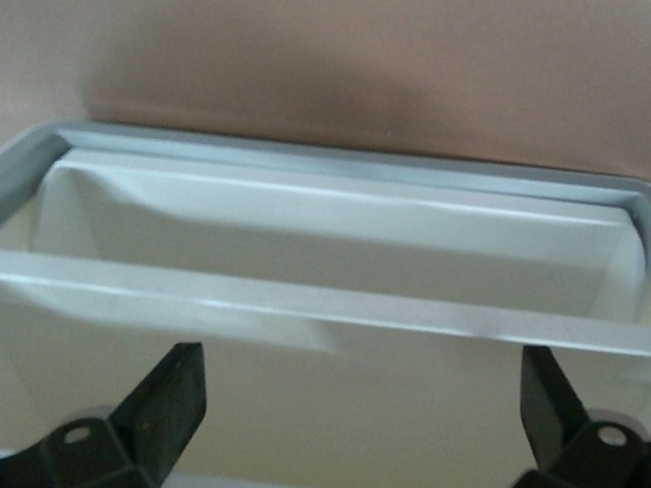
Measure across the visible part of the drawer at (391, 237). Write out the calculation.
Real size: about 24.9 cm
Opposite edges: (37, 196), (642, 267)
Size in the image = sqrt((642 - 37)^2 + (267 - 196)^2) = 609 px
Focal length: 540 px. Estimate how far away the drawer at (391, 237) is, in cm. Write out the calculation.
Depth = focal length * real size / size in the image = 540 * 24.9 / 609 = 22.1 cm
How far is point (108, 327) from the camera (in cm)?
19.0
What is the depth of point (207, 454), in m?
0.239
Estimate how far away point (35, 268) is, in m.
0.181
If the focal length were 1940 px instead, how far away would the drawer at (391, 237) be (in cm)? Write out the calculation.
Depth = focal length * real size / size in the image = 1940 * 24.9 / 609 = 79.3 cm
